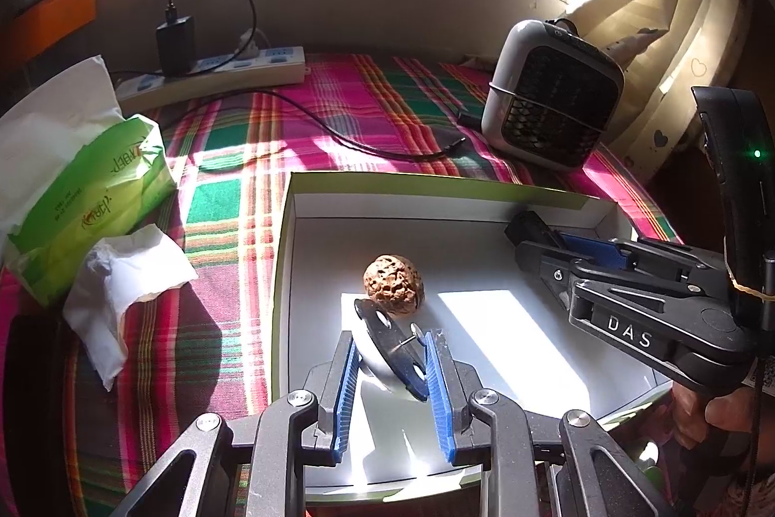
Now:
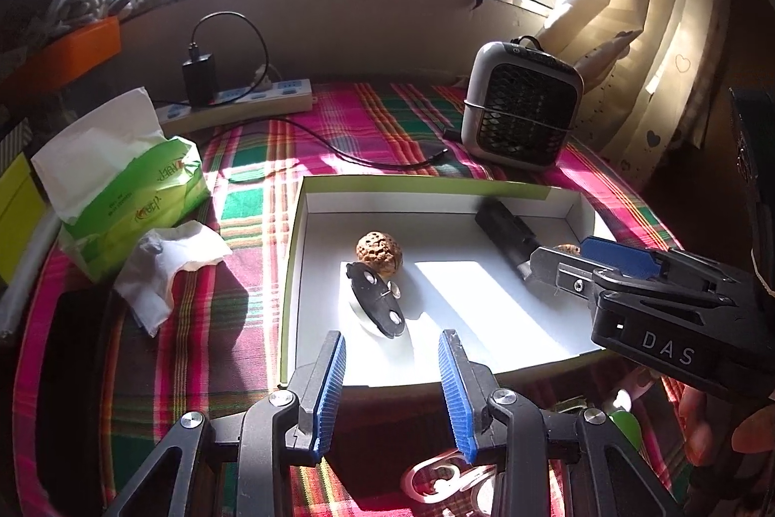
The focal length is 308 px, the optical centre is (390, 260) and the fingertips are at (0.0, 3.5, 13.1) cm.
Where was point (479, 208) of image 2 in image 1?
[510, 217]
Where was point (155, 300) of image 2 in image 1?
[108, 340]
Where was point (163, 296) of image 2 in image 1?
[116, 337]
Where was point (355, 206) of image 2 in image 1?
[357, 210]
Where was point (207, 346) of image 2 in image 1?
[175, 403]
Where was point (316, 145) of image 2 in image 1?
[308, 124]
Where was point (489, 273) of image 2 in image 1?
[522, 305]
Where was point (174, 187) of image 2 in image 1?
[128, 182]
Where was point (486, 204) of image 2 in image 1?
[519, 214]
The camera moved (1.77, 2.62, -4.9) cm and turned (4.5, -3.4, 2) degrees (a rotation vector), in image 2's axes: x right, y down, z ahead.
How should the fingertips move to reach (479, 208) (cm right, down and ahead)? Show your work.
Same point in image 1: (510, 217)
Lens distortion: small
Without the rotation = (510, 217) rotated by (-4.5, 3.4, -2) degrees = (529, 236)
Parallax in x = 529 - 479 = 50 px
Pixels from centre = 529 - 390 = 139 px
Depth = (focal length · move right - pixels from centre · move ahead) / parallax = (308 · 1.77 - 139 · (-4.9)) / 50 = (545.16 - (-681.1)) / 50 = 1226.26 / 50 = 24.5 cm
Right of the camera ≈ 7.4 cm
Down from the camera ≈ -4.4 cm
From the fingertips = (right, down, depth) - fingertips = (7.4, -4.4, 24.5) - (0.0, 3.5, 13.1) = (7.4, -7.9, 11.4) cm
Between the fingers? no
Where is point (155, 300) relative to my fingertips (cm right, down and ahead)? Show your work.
Same point in image 1: (108, 340)
Lens distortion: too large to triangulate
Depth ≈ 15.2 cm
Right of the camera ≈ -14.9 cm
Down from the camera ≈ 2.5 cm
From the fingertips = (right, down, depth) - fingertips = (-14.9, 2.5, 15.2) - (0.0, 3.5, 13.1) = (-14.9, -1.0, 2.1) cm
Between the fingers? no
